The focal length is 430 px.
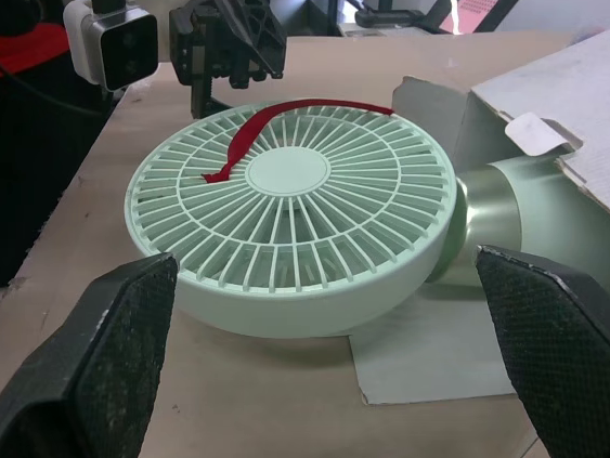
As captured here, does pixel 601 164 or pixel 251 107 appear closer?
pixel 601 164

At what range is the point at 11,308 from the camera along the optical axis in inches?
7.86

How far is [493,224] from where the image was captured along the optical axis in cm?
17.0

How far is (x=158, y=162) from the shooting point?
0.626ft

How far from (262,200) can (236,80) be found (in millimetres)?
125

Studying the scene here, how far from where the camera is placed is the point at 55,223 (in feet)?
0.819

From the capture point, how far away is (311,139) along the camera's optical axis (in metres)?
0.200

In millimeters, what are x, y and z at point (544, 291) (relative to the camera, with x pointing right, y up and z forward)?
(42, -11, 74)

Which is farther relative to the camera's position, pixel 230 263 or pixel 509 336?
pixel 230 263

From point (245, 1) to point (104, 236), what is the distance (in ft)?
0.511

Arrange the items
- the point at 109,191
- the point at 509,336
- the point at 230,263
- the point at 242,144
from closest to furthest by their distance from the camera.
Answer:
the point at 509,336, the point at 230,263, the point at 242,144, the point at 109,191

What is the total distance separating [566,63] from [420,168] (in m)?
0.092

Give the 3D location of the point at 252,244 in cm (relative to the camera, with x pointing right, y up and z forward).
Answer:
(-1.9, -0.6, 14.9)

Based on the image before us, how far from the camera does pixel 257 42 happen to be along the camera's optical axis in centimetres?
22.6

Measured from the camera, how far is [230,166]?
186 millimetres

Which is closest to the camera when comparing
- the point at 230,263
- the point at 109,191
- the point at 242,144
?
the point at 230,263

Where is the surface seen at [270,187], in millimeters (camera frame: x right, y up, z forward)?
(-15, 16, 171)

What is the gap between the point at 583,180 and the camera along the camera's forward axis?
0.472 ft

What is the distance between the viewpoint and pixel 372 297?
14.0cm

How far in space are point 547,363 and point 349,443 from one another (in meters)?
0.107

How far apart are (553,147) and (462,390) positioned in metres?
0.104
